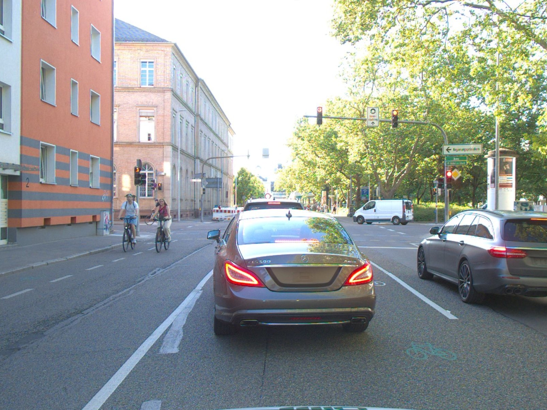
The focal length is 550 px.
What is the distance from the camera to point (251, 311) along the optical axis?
5599 millimetres

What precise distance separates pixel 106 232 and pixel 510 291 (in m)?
21.7

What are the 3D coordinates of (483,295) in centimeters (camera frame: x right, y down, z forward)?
(327, 134, 846)

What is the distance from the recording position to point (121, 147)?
4456 cm

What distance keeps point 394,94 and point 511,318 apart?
1771 inches

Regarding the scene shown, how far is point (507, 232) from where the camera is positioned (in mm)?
8045

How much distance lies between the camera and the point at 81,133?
2327 cm

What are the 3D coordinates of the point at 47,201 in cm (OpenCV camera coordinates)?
(-805, -12, 1999)

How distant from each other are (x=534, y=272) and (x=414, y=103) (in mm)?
49515

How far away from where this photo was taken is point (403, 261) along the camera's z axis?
1550 centimetres

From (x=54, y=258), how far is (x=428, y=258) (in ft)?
33.6

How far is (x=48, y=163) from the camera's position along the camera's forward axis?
20746 mm

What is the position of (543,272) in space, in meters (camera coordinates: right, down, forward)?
(3.83, 0.92, 7.71)

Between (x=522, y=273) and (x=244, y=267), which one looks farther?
(x=522, y=273)

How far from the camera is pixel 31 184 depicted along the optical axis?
61.4ft

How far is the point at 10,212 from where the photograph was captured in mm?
18169

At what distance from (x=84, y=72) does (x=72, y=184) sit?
4.62 m

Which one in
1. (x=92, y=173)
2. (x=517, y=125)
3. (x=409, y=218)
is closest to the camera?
(x=92, y=173)

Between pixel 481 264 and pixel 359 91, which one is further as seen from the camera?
pixel 359 91

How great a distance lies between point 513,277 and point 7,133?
50.7 feet

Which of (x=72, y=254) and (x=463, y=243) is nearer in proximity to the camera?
(x=463, y=243)

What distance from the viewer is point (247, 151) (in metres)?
47.9

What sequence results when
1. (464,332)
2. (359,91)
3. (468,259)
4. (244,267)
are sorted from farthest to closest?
(359,91), (468,259), (464,332), (244,267)
